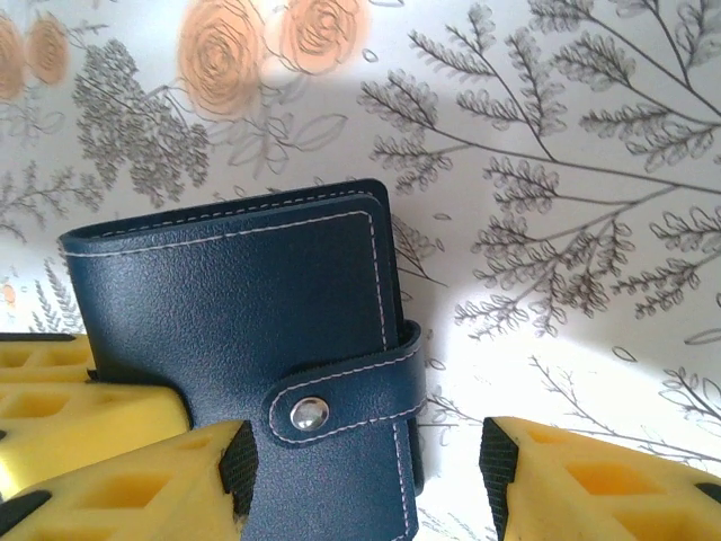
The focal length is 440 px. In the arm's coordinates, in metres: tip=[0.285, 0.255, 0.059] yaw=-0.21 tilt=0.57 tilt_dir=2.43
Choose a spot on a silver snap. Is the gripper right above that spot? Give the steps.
Silver snap: at (309, 414)
Spot straight below the gripper: (410, 396)
Gap right in the picture ≈ -0.020 m
Gap up in the picture ≈ -0.002 m
Picture right, in the arm's axes = (cos(yaw), sin(yaw)) = (cos(-0.21), sin(-0.21)) = (0.978, -0.208)
Picture up, in the arm's axes = (-sin(yaw), cos(yaw)) = (0.208, 0.978)
Move = gap right × picture right + gap up × picture up = -0.020 × (0.978, -0.208) + (-0.002) × (0.208, 0.978) = (-0.020, 0.002) m
Goal = tip + move = (0.285, 0.255) + (-0.020, 0.002) = (0.265, 0.257) m
Length of the move = √((-0.020)² + 0.002²) = 0.02010 m
Lined up (within 0.02 m)? 0.02010 ≥ 0.02, so no
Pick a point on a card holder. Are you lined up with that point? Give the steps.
Card holder: at (254, 304)
Spot straight below the gripper: (410, 396)
Gap right in the picture ≈ -0.030 m
Gap up in the picture ≈ 0.026 m
Picture right, in the arm's axes = (cos(yaw), sin(yaw)) = (cos(-0.21), sin(-0.21)) = (0.978, -0.208)
Picture up, in the arm's axes = (-sin(yaw), cos(yaw)) = (0.208, 0.978)
Move = gap right × picture right + gap up × picture up = -0.030 × (0.978, -0.208) + 0.026 × (0.208, 0.978) = (-0.024, 0.032) m
Goal = tip + move = (0.285, 0.255) + (-0.024, 0.032) = (0.261, 0.287) m
Length of the move = √((-0.024)² + 0.032²) = 0.040 m
Lined up (within 0.02 m)? 0.040 ≥ 0.02, so no
